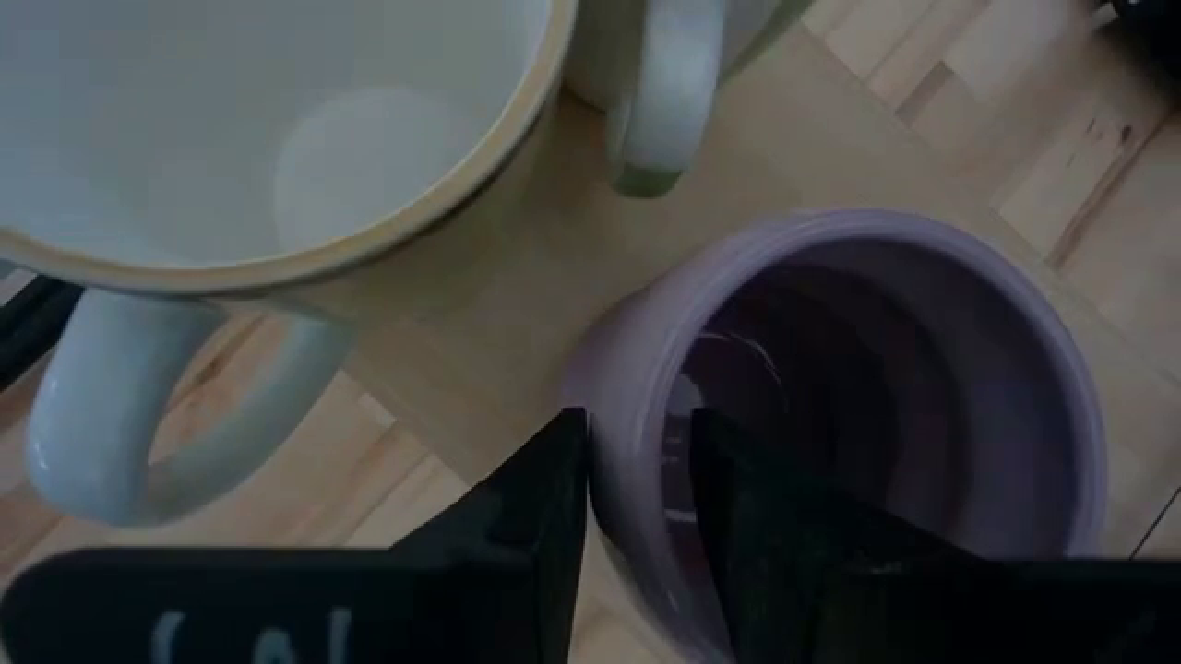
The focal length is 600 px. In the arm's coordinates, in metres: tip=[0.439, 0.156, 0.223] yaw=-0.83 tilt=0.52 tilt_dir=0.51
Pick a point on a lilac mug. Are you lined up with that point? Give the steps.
Lilac mug: pixel (969, 390)
Going straight down, the gripper lands at: (595, 439)
Offset right in the picture ≈ 0.070 m
Offset up in the picture ≈ 0.010 m
Picture right, in the arm's axes = (cos(yaw), sin(yaw)) = (cos(-0.83), sin(-0.83)) = (0.675, -0.738)
Picture up, in the arm's axes = (-sin(yaw), cos(yaw)) = (0.738, 0.675)
Move = offset right · picture right + offset up · picture up = 0.070 · (0.675, -0.738) + 0.010 · (0.738, 0.675) = (0.055, -0.045) m
Goal = tip + move = (0.439, 0.156) + (0.055, -0.045) = (0.494, 0.111) m
Length of the move = √(0.055² + (-0.045)²) = 0.071 m
Lined up (within 0.02 m)? 0.071 ≥ 0.02, so no
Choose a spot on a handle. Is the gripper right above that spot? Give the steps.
Handle: pixel (133, 338)
Going straight down, the gripper lands at: (595, 439)
Offset right in the picture ≈ -0.076 m
Offset up in the picture ≈ 0.014 m
Picture right, in the arm's axes = (cos(yaw), sin(yaw)) = (cos(-0.83), sin(-0.83)) = (0.675, -0.738)
Picture up, in the arm's axes = (-sin(yaw), cos(yaw)) = (0.738, 0.675)
Move = offset right · picture right + offset up · picture up = -0.076 · (0.675, -0.738) + 0.014 · (0.738, 0.675) = (-0.041, 0.066) m
Goal = tip + move = (0.439, 0.156) + (-0.041, 0.066) = (0.398, 0.222) m
Length of the move = √((-0.041)² + 0.066²) = 0.078 m
Lined up (within 0.02 m)? 0.078 ≥ 0.02, so no
